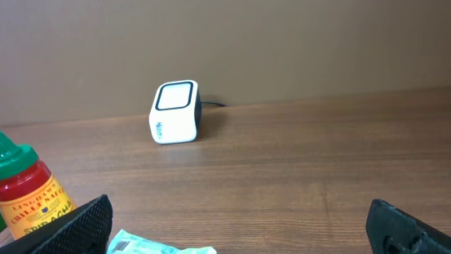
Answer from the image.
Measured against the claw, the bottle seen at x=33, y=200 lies left.
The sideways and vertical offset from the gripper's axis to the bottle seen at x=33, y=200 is 185 mm left and 96 mm down.
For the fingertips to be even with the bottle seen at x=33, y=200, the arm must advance 107 mm.
